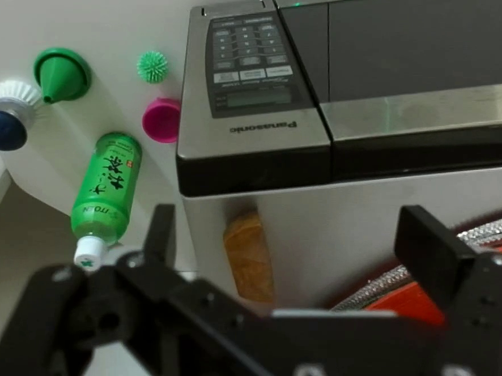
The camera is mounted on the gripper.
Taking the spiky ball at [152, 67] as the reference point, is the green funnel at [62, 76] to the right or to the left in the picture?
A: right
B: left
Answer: B: left
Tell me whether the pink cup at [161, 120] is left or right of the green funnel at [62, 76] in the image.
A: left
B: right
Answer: B: right
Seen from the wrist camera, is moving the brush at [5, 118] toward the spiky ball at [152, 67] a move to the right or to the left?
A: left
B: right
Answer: B: right
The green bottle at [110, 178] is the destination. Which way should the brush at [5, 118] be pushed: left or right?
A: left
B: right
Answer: B: right
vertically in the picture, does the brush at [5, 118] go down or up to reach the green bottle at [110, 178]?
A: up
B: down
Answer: B: down
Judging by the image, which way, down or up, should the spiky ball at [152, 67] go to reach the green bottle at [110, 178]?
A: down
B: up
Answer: A: down
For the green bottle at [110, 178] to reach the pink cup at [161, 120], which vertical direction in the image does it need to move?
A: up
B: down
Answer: A: up
